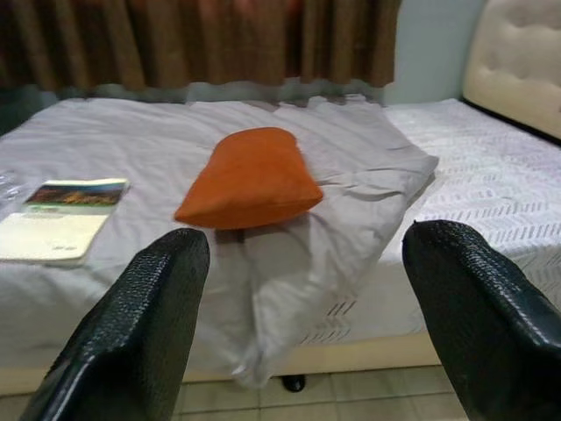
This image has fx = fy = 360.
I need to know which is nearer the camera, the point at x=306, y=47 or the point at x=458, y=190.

point at x=458, y=190

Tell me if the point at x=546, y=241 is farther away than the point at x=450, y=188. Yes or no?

no

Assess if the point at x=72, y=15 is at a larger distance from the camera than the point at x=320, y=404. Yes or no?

yes

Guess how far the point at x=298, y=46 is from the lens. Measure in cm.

131.3

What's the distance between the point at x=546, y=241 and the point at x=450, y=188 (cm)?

23.0

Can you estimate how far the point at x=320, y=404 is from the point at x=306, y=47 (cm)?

113.6

